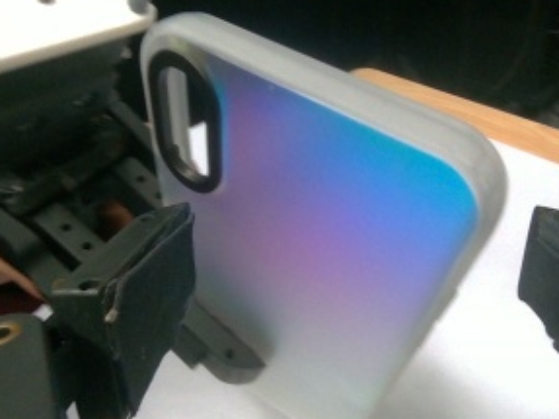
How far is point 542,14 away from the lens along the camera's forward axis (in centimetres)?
127.3

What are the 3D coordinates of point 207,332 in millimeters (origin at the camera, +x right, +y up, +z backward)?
(-21, -37, -130)

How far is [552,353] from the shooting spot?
259 millimetres

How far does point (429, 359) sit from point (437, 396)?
25mm

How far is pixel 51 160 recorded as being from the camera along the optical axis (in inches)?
6.08

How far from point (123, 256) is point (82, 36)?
0.203 feet

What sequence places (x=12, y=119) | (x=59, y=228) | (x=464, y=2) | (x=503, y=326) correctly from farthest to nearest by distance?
(x=464, y=2)
(x=503, y=326)
(x=59, y=228)
(x=12, y=119)

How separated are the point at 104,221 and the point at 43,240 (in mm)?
36

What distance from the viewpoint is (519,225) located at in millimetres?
347

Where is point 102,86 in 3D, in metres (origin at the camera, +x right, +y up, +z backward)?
(-0.057, 0.040, -0.141)

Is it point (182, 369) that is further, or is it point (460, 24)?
point (460, 24)

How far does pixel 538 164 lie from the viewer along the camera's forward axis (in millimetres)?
404

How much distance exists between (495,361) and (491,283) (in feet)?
0.216

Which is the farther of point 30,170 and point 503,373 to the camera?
point 503,373

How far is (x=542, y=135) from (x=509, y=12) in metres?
1.094

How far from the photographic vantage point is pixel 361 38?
1.555 m

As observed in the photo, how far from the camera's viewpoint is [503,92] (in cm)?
147.9

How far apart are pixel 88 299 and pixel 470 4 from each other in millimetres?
1631

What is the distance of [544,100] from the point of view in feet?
5.160

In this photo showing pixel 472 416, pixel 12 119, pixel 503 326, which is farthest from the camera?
pixel 503 326

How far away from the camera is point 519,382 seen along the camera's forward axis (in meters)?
0.249

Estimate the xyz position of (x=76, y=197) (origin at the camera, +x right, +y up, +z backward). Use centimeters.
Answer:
(-7.4, 0.4, -16.3)

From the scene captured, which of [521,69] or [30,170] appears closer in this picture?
[30,170]
